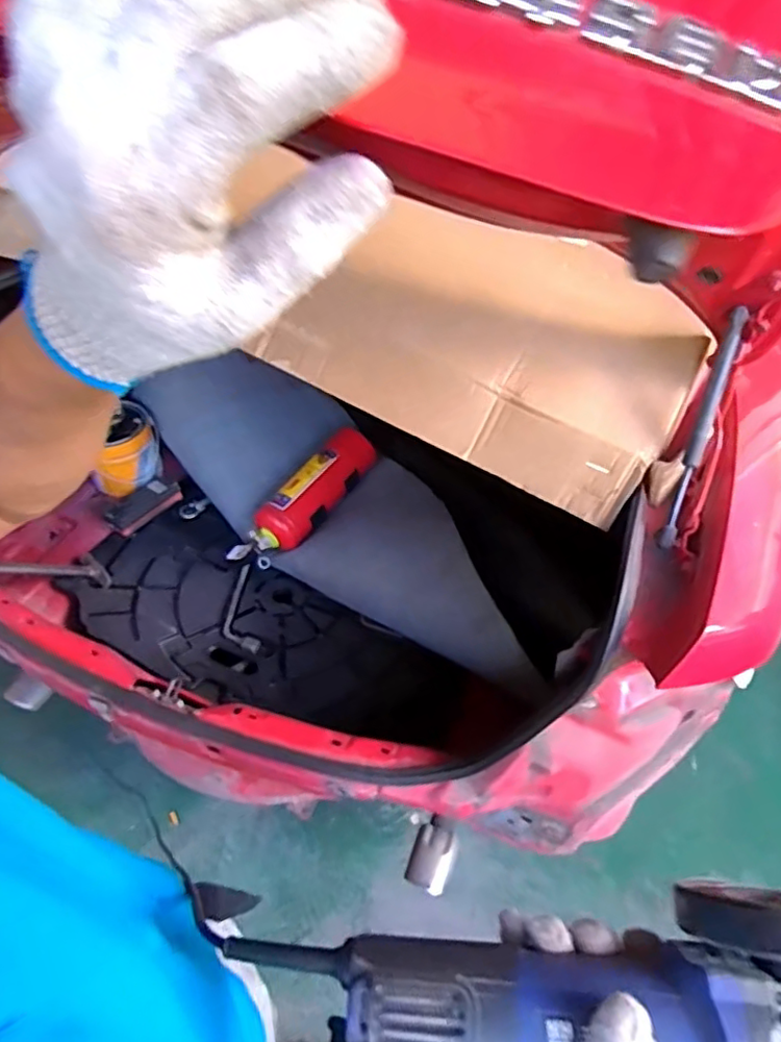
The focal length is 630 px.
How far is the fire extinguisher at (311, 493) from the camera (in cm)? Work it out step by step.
Edges: (228, 560), (358, 431)
Real span across the line of sight: about 38.3 cm
Span in pixels = sqrt((358 - 228)^2 + (560 - 431)^2) = 183 px
Distance from the camera = focal length * real span / span in pixels = 630 * 38.3 / 183 = 131.9 cm
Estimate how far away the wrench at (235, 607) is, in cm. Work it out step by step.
Edges: (242, 564), (253, 655)
Real span across the line of sight: about 18.2 cm
Span in pixels = sqrt((253 - 242)^2 + (655 - 564)^2) = 92 px
Distance from the camera = focal length * real span / span in pixels = 630 * 18.2 / 92 = 124.6 cm
